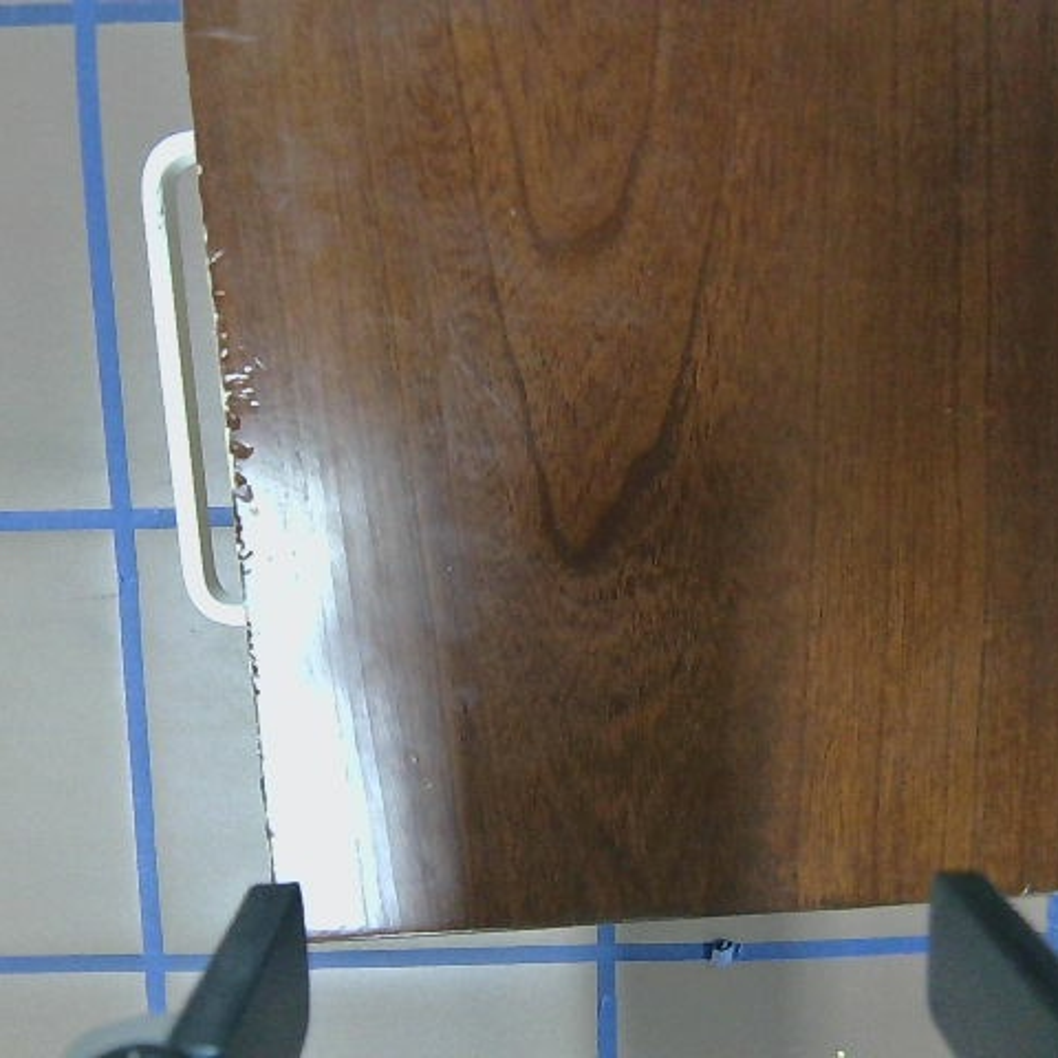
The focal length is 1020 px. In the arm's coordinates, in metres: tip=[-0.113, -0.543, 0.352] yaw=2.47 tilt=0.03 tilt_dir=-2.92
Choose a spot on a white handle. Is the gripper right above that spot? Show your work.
White handle: pixel (175, 155)
Where the gripper would land: (567, 677)
Gap right in the image ≈ -0.125 m
Gap up in the image ≈ 0.168 m
Image right, in the arm's axes = (cos(yaw), sin(yaw)) = (cos(2.47), sin(2.47)) = (-0.783, 0.622)
Image up, in the arm's axes = (-sin(yaw), cos(yaw)) = (-0.622, -0.783)
Move = gap right × image right + gap up × image up = -0.125 × (-0.783, 0.622) + 0.168 × (-0.622, -0.783) = (-0.007, -0.209) m
Goal = tip + move = (-0.113, -0.543) + (-0.007, -0.209) = (-0.120, -0.752) m
Length of the move = √((-0.007)² + (-0.209)²) = 0.209 m
Lined up (within 0.02 m)? 0.209 ≥ 0.02, so no
